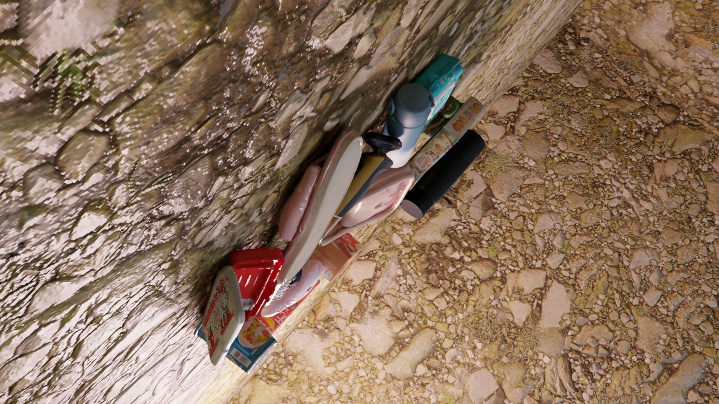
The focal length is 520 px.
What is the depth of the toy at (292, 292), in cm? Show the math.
Edge pixels: (320, 261), (265, 317)
True size across the view ≈ 16.1 cm
Size in the image = √((320 - 265)² + (317 - 261)²) = 78 px
Depth = focal length × true size / size in the image = 520 × 16.1 / 78 = 107.3 cm
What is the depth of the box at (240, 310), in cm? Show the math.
Edge pixels: (257, 248), (246, 371)
True size across the view ≈ 17.6 cm
Size in the image = √((257 - 246)² + (371 - 248)²) = 123 px
Depth = focal length × true size / size in the image = 520 × 17.6 / 123 = 74.4 cm
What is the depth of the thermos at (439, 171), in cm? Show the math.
Edge pixels: (478, 134), (407, 213)
True size across the view ≈ 24.3 cm
Size in the image = √((478 - 407)² + (213 - 134)²) = 106 px
Depth = focal length × true size / size in the image = 520 × 24.3 / 106 = 119.2 cm
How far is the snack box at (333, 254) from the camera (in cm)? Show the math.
Edge pixels: (323, 276), (358, 241)
True size across the view ≈ 11.0 cm
Size in the image = √((358 - 323)² + (276 - 241)²) = 49 px
Depth = focal length × true size / size in the image = 520 × 11.0 / 49 = 116.7 cm
